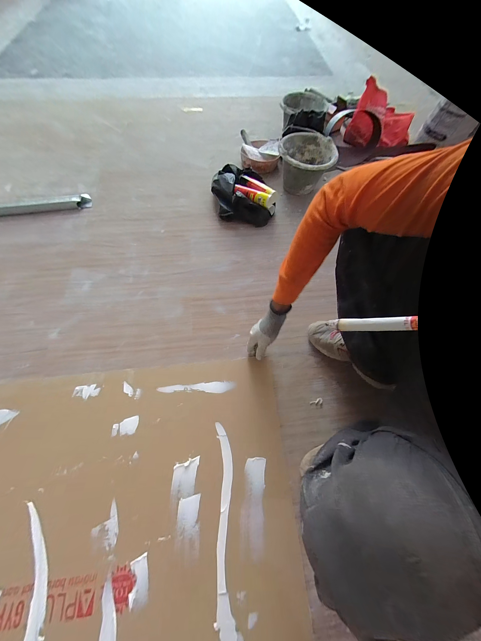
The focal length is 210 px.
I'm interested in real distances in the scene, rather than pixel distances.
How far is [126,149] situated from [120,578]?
171.6 centimetres

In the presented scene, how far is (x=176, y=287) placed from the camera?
801mm

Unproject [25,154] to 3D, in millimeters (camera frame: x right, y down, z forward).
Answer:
(-1165, -898, 1146)

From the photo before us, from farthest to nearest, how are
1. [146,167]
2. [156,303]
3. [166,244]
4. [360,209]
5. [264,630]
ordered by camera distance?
1. [146,167]
2. [166,244]
3. [156,303]
4. [264,630]
5. [360,209]

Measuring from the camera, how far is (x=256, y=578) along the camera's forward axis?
0.488 m

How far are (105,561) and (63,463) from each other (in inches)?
9.77

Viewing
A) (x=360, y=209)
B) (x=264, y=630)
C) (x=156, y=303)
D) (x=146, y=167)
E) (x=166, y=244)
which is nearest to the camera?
(x=360, y=209)

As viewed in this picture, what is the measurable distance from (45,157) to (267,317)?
4.988 feet

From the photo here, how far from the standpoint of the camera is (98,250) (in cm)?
87.0

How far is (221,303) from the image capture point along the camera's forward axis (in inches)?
30.59

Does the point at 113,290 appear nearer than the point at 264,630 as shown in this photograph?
No

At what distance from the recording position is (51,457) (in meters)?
0.559

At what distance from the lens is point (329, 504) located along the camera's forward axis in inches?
7.41

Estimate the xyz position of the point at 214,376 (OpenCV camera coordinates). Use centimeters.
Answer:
(-8.0, 17.5, 65.7)

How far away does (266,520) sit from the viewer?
52.3 cm

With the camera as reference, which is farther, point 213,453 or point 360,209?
point 213,453

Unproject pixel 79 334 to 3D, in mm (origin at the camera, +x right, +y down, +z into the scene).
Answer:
(-542, 48, 711)

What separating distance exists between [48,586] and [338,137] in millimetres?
1984

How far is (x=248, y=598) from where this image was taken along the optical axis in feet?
1.545

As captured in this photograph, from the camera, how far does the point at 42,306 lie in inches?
29.53

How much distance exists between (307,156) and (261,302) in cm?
76.7

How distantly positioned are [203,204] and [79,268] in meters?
0.599
